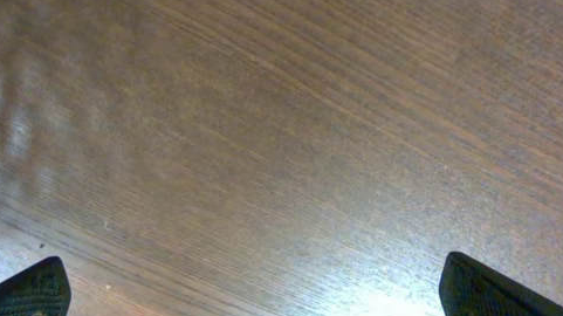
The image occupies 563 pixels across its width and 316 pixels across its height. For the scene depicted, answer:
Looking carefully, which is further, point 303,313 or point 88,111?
point 303,313

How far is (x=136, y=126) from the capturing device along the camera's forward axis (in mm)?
222

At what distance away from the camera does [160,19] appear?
0.204 meters

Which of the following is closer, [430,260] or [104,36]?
[104,36]

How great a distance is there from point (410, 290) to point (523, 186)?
93mm

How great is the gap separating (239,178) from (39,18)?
0.486ft

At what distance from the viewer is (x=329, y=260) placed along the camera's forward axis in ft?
0.806

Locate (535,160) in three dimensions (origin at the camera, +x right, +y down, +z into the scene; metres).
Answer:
(0.145, 0.001, 0.226)

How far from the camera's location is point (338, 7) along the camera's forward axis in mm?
202

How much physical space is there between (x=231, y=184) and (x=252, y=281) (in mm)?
68

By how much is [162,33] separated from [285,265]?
0.524ft

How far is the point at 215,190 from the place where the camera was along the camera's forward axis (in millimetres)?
233

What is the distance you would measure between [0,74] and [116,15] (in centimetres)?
8.2

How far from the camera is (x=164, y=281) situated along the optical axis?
25.2 cm

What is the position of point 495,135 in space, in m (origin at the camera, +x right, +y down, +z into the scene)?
(0.121, -0.013, 0.222)

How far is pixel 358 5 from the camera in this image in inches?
7.95

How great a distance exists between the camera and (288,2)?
0.661 feet

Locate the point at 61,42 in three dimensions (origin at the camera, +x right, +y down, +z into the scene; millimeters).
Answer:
(-127, -67, 208)

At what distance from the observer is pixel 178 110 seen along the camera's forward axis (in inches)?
8.61

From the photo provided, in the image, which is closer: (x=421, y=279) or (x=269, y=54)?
(x=269, y=54)

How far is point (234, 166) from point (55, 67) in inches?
4.75
